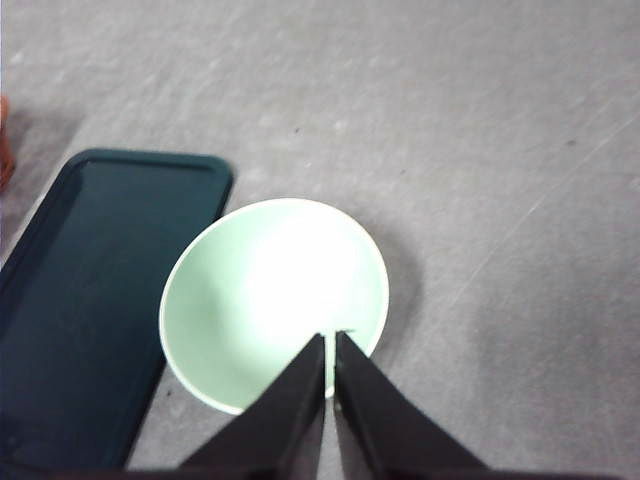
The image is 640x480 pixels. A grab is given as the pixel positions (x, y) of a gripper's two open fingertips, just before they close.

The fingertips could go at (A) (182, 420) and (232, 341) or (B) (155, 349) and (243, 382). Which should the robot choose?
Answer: A

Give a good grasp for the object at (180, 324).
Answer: [[165, 367], [220, 336]]

